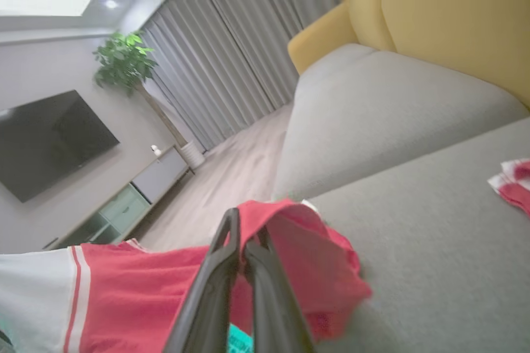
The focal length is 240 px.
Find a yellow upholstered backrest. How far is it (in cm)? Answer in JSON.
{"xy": [482, 37], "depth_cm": 48.6}
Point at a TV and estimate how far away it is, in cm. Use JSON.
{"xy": [33, 141], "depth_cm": 209.5}
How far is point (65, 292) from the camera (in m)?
0.229
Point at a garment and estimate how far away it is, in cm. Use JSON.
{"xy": [88, 297], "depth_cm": 23.0}
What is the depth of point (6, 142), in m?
1.918
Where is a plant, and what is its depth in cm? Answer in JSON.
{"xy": [124, 71], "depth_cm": 301.3}
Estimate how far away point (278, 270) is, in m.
0.072
